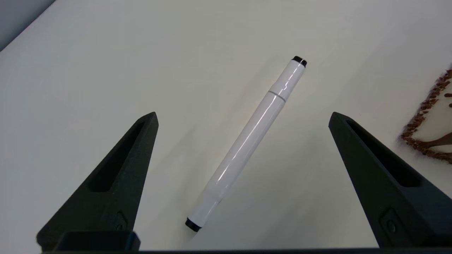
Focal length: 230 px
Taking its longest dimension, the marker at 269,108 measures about 6 in.
